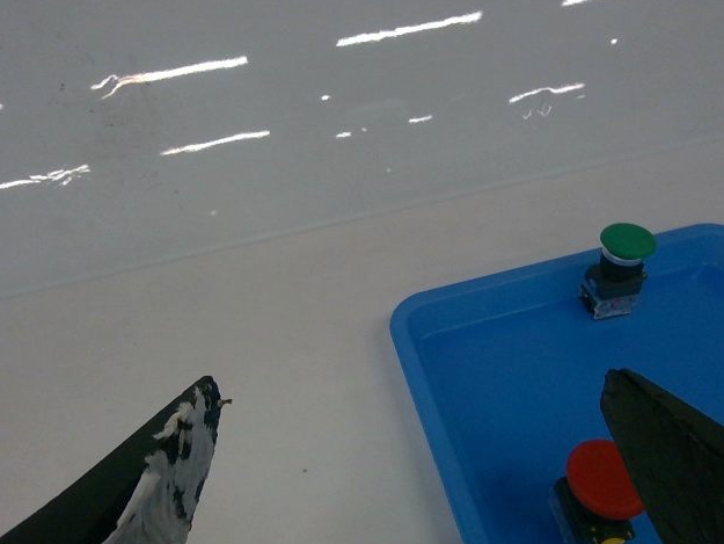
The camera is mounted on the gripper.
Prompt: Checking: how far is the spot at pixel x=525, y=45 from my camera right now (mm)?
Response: around 508 mm

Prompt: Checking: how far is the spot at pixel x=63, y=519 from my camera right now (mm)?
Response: around 63 mm

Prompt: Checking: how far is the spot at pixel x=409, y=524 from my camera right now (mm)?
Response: around 283 mm

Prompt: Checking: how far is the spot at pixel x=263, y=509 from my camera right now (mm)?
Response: around 303 mm

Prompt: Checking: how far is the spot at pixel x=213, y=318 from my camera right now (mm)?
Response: around 442 mm

